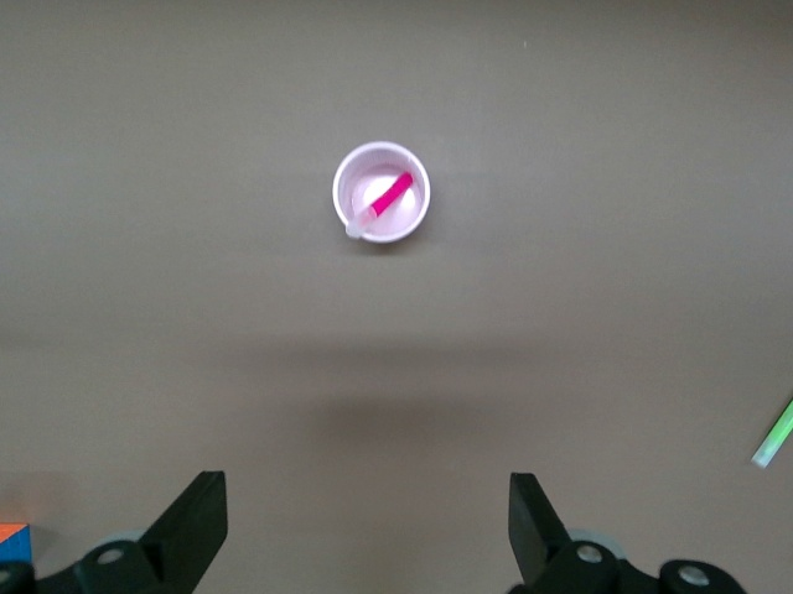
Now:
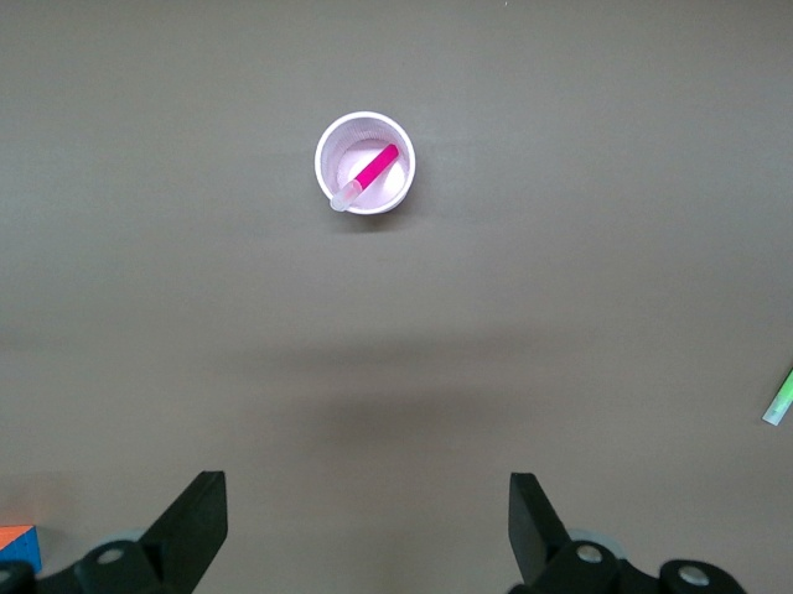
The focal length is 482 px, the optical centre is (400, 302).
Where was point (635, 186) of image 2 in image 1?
[639, 226]
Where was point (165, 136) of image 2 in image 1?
[186, 150]
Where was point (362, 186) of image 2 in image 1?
[377, 213]
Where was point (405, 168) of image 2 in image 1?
[419, 198]
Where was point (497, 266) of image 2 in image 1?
[502, 296]
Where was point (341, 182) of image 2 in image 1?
[356, 207]
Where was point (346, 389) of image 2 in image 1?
[347, 406]
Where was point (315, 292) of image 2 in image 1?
[322, 310]
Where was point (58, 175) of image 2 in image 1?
[79, 181]
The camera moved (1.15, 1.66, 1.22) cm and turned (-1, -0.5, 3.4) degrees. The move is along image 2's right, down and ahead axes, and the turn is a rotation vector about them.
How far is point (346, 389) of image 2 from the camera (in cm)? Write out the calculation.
Match in image 1: (347, 406)
Lens distortion: small
Without the rotation = (347, 406) rotated by (1, 0.5, -3.4) degrees = (357, 400)
Parallax in x = 357 - 346 = 11 px
Pixels from centre = 357 - 400 = -43 px
Depth = (focal length × move right - pixels from centre × move ahead) / parallax = (482 × 1.15 - (-43) × 1.22) / 11 = (554.3 - (-52.46)) / 11 = 606.76 / 11 = 55.2 cm
